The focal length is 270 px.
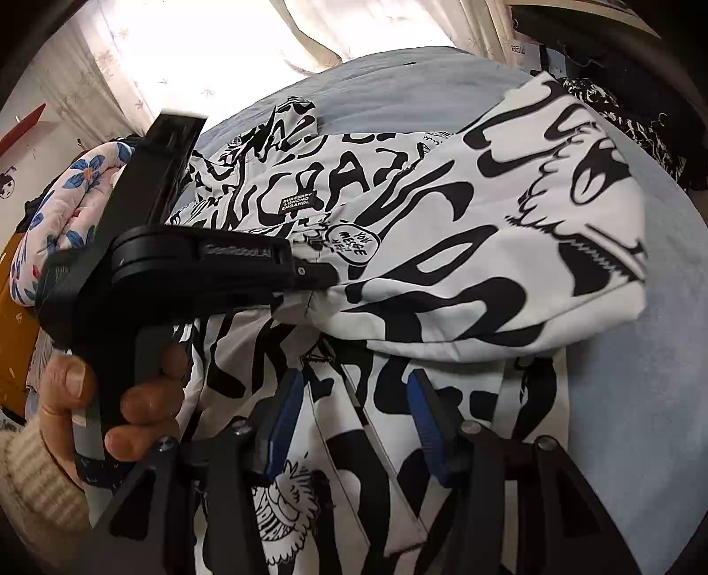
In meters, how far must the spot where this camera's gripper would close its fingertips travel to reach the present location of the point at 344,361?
0.042

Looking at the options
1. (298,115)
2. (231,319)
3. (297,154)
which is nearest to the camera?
(231,319)

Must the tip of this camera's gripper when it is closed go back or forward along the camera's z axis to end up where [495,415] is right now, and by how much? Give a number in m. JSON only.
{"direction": "back", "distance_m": 0.023}

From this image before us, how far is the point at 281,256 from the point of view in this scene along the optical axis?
4.45 inches

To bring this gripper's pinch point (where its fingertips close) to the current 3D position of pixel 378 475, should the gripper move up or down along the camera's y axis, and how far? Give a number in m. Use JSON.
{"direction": "down", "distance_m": 0.041}

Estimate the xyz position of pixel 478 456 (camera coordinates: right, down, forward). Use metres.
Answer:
(0.035, 0.043, 0.062)

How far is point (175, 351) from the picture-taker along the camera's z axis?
105mm

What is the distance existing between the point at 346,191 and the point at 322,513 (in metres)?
0.282

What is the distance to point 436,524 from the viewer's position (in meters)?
0.084

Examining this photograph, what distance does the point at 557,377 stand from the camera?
10.5 cm

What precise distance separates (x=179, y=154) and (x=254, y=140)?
431 millimetres

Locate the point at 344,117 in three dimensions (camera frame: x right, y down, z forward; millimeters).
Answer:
(-20, -353, 420)

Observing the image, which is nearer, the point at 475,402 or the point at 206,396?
the point at 475,402

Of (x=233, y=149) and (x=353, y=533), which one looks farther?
(x=233, y=149)

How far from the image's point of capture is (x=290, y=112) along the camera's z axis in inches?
16.22

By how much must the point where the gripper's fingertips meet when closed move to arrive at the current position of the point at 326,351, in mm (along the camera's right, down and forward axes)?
(-20, -5, 52)

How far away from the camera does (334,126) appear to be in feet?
1.328

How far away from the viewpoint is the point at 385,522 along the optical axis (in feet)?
0.294

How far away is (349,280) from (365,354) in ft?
0.156

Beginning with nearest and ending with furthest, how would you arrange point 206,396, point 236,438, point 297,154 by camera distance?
point 236,438
point 206,396
point 297,154

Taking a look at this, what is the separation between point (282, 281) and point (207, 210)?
1.249ft

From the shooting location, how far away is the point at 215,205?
0.385 metres

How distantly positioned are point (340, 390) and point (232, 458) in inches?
3.51

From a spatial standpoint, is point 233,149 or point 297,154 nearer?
point 297,154

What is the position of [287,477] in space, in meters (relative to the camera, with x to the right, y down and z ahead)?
(-0.036, 0.091, 0.119)

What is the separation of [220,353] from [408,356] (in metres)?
0.160

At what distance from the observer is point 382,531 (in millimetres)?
86
